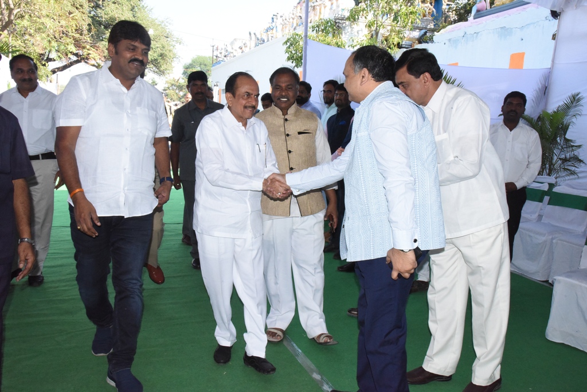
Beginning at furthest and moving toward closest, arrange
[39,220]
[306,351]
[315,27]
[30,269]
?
[315,27] → [39,220] → [306,351] → [30,269]

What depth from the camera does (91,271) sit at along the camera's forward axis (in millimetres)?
2654

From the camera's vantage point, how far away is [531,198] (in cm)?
568

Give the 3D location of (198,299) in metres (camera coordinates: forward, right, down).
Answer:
(4.21, -0.85, 0.92)

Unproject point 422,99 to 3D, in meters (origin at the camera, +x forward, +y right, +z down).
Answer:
(2.71, 0.74, -0.55)

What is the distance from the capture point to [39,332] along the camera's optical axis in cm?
346

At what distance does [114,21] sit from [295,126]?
74.8 ft

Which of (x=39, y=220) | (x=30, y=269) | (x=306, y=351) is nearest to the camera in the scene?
(x=30, y=269)

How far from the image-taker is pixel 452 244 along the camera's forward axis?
2775 mm

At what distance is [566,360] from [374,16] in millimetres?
10419

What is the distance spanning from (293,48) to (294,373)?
12.3m

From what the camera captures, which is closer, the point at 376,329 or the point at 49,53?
the point at 376,329

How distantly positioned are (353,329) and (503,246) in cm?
143

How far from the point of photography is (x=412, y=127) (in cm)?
208

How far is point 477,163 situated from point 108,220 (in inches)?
79.3

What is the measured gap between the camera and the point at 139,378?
9.41 feet

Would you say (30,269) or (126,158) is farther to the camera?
(126,158)

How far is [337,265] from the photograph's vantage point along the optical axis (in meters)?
5.41

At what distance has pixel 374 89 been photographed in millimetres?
2225

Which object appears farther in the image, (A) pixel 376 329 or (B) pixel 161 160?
(B) pixel 161 160

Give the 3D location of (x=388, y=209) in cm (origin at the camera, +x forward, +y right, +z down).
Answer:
(205, 41, 6)

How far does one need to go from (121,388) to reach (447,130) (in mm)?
2279

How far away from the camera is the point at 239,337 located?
351 centimetres
